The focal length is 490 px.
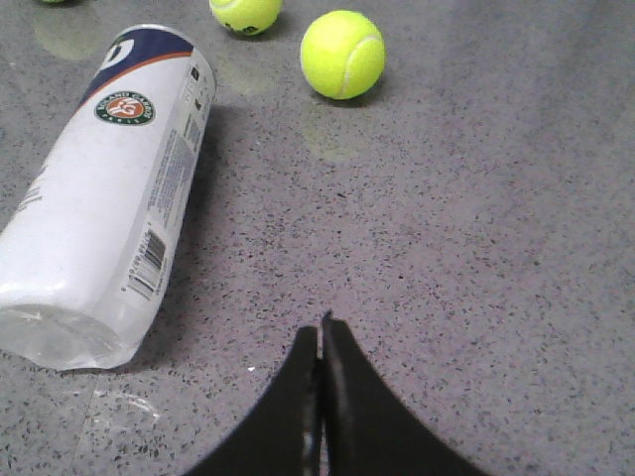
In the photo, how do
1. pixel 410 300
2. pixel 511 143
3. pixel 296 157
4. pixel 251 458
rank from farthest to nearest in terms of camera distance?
pixel 511 143
pixel 296 157
pixel 410 300
pixel 251 458

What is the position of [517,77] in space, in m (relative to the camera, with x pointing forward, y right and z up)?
(0.457, 0.189, 0.138)

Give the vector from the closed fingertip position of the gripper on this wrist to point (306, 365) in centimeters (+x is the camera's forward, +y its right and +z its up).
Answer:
(-2.5, -0.5, 0.6)

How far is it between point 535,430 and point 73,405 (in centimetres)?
21.7

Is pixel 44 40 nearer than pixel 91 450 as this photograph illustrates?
No

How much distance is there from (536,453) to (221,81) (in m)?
0.355

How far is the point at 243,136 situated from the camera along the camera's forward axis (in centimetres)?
37.5

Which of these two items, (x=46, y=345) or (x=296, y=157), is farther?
(x=296, y=157)

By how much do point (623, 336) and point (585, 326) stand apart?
0.020m

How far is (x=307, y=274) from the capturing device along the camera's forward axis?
0.941 ft

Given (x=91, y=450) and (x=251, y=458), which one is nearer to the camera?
(x=251, y=458)

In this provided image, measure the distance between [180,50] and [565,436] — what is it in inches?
12.01

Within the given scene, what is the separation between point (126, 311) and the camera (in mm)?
209

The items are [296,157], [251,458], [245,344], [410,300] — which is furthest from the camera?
[296,157]

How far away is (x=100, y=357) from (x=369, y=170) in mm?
214

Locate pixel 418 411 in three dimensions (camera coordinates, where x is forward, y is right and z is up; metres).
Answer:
(0.236, 0.050, -0.089)

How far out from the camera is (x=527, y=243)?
0.313m

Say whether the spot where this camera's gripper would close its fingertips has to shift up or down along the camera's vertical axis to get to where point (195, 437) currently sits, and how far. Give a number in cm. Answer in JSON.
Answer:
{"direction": "down", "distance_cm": 6.3}

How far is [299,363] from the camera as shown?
0.093 m

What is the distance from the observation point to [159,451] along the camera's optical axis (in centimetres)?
21.8

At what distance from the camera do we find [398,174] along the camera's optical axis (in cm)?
35.3

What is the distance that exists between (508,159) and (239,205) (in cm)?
20.6

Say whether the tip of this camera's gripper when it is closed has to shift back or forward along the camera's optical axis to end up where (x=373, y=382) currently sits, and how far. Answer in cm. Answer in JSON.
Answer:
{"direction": "back", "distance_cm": 3.1}

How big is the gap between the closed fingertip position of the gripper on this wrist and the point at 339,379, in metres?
0.030

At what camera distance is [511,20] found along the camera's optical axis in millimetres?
543

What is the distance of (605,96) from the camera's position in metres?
0.442

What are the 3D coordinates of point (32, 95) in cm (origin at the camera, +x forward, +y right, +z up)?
(39.8, -22.7, 10.6)
